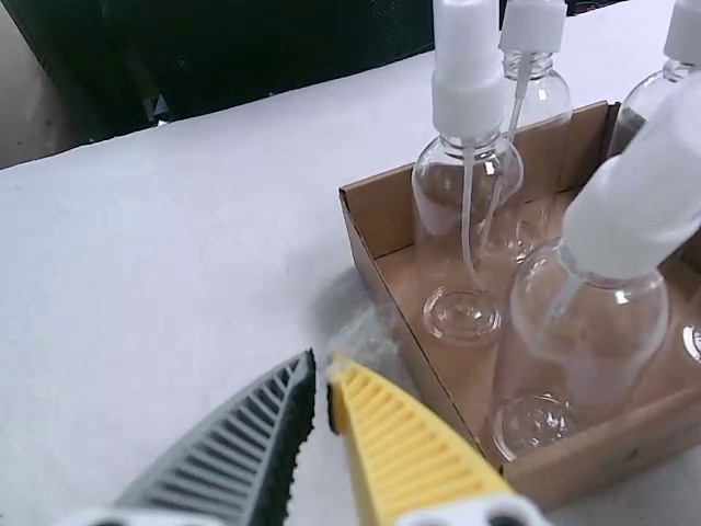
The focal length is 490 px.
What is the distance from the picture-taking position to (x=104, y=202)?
13.46 inches

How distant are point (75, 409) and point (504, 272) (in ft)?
0.685

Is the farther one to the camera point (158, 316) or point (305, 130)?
point (305, 130)

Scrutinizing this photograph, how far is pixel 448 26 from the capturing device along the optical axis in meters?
0.138

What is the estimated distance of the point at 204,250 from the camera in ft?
0.956

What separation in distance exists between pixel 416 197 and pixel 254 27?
17.65 inches

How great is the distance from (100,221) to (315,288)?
16.9cm

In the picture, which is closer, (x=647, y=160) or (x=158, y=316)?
(x=647, y=160)

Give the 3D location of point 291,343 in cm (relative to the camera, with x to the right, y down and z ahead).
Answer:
(-2.9, 3.8, 23.6)

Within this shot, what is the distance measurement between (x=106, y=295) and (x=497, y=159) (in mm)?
226

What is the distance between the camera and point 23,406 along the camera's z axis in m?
0.241

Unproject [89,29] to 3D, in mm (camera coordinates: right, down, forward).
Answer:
(-617, -555, 1165)

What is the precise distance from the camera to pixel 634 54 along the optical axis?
360 millimetres

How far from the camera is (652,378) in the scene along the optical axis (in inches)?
7.72

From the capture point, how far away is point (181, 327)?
0.840ft

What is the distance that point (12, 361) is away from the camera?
0.262 metres

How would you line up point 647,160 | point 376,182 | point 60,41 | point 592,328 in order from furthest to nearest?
1. point 60,41
2. point 376,182
3. point 592,328
4. point 647,160

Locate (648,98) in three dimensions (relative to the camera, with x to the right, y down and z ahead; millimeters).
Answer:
(121, -68, 201)

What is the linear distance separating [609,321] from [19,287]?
318 millimetres

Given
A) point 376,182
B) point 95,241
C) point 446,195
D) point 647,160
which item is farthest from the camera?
point 95,241

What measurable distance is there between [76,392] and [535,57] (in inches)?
9.97

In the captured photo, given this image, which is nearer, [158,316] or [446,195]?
[446,195]

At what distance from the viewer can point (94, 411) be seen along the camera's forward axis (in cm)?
23.2
